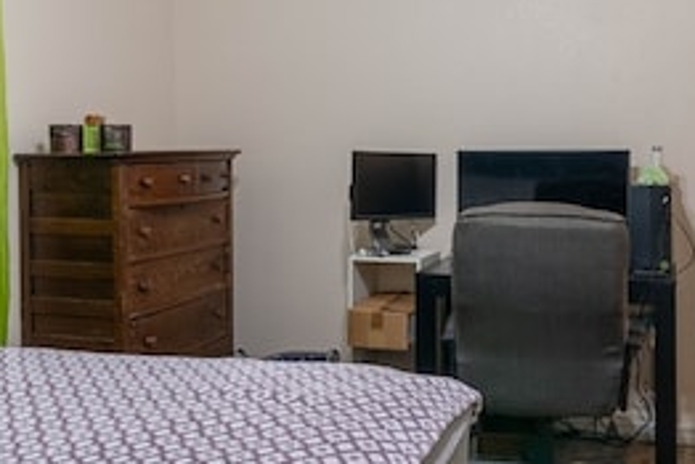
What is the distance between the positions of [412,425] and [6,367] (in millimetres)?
912

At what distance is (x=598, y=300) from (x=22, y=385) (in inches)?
60.0

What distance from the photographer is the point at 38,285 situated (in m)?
3.05

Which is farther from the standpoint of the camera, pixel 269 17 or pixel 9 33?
pixel 269 17

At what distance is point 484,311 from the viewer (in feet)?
7.92

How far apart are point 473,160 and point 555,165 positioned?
36 centimetres

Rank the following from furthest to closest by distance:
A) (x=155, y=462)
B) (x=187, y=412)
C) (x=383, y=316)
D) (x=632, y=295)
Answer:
(x=383, y=316) → (x=632, y=295) → (x=187, y=412) → (x=155, y=462)

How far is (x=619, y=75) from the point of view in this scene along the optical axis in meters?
3.08

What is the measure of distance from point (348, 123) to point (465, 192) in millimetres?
709

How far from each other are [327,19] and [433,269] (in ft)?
4.43

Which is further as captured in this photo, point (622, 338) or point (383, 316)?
point (383, 316)

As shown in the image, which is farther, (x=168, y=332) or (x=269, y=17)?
(x=269, y=17)

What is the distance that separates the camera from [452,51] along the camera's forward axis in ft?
11.1

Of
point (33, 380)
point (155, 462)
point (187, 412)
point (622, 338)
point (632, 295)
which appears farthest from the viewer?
point (632, 295)

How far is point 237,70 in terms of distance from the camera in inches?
151

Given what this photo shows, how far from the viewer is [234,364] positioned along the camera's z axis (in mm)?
1726

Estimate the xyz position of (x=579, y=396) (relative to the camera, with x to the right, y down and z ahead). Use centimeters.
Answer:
(73, 50, 237)

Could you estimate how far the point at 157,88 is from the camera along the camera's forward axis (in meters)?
3.81

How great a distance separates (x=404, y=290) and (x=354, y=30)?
1252mm

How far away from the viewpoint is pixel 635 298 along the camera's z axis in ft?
9.06

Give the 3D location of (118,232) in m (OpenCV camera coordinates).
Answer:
(-0.78, -0.02, 2.84)

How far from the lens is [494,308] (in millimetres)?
2393

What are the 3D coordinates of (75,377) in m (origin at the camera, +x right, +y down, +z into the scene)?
(-0.53, 0.28, 1.68)
